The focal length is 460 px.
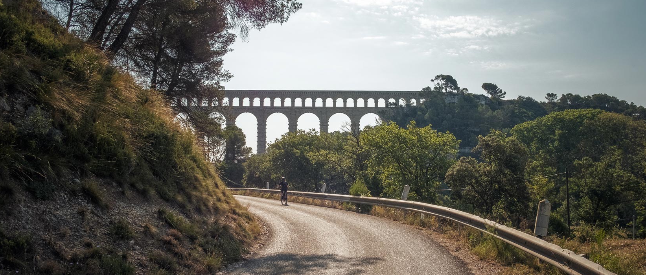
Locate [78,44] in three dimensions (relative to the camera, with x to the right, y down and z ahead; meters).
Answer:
(-5.71, -2.17, 11.09)

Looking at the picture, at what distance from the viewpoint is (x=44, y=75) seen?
28.6 ft

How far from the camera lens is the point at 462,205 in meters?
39.1

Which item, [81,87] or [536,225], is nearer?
[536,225]

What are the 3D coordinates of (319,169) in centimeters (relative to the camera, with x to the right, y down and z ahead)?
(-39, 428, 6151)

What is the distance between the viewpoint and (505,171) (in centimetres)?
3196

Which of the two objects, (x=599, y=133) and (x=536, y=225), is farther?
(x=599, y=133)

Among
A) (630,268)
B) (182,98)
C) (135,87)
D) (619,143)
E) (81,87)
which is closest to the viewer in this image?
(630,268)

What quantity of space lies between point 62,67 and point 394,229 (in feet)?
29.2

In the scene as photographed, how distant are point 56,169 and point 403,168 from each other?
34420mm

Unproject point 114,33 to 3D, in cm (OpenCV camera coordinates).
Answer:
(-719, -360, 1633)

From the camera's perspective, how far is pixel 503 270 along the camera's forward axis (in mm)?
7477

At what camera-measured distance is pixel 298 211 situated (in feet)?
63.0

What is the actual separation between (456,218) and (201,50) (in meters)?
11.1

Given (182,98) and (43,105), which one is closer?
(43,105)

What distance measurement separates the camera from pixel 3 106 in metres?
7.28

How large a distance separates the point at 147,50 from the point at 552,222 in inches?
1474

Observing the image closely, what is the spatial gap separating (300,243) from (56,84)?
6.02m

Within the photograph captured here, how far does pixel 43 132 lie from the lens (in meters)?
7.27

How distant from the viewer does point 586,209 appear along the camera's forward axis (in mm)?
37987

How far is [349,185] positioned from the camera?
59.7m

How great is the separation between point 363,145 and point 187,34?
28.3m

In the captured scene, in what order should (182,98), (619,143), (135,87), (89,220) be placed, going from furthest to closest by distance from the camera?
(619,143) → (182,98) → (135,87) → (89,220)
